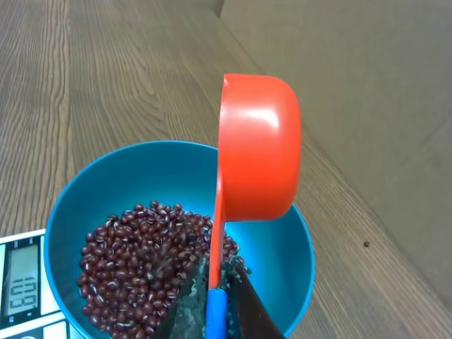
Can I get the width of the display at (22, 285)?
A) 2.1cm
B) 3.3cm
A
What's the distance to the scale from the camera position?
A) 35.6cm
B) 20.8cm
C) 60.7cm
B
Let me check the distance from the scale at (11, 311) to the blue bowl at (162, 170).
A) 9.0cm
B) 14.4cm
B
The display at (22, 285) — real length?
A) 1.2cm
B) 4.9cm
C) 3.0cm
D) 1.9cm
B
